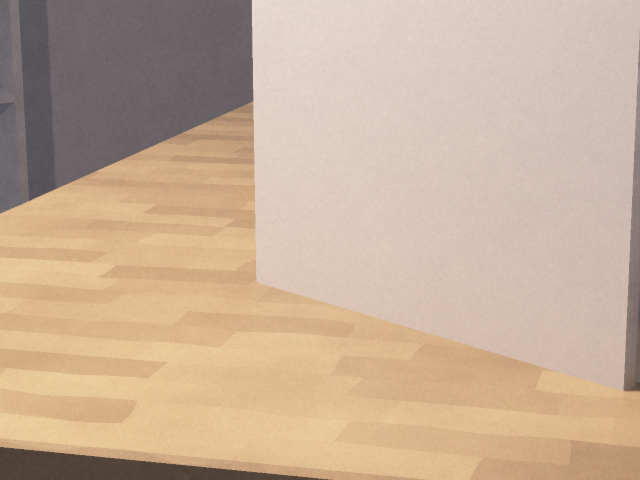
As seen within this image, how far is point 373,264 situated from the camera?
22.13 inches

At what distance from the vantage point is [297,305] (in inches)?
22.97

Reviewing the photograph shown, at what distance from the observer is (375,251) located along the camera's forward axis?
0.560m

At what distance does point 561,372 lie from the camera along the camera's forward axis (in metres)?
0.499

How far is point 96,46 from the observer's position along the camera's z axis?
287.5 centimetres

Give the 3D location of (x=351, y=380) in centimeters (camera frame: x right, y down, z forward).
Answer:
(1.1, 4.8, 49.2)

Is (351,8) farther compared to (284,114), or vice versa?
(284,114)

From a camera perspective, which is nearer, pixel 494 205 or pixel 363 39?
pixel 494 205

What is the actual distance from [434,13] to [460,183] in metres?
0.061

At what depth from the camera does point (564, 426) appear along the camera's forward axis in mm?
449

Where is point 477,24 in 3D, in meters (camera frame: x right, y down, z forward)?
(0.055, -0.075, 0.503)

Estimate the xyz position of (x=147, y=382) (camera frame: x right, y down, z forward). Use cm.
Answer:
(-5.9, 4.8, 49.2)

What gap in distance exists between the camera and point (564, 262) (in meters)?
0.490

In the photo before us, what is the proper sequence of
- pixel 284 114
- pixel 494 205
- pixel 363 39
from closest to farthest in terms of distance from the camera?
pixel 494 205 < pixel 363 39 < pixel 284 114

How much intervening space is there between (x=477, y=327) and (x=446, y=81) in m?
0.090

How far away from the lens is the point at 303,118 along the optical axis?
57.9cm

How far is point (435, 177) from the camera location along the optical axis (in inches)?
20.85

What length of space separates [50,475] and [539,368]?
0.568ft

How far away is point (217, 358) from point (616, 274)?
5.65 inches

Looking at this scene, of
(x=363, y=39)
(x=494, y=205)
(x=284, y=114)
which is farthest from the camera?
(x=284, y=114)

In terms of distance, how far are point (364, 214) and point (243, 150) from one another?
390mm

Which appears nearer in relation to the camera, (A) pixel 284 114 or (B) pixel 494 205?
(B) pixel 494 205

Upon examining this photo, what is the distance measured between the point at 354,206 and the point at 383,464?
0.542ft
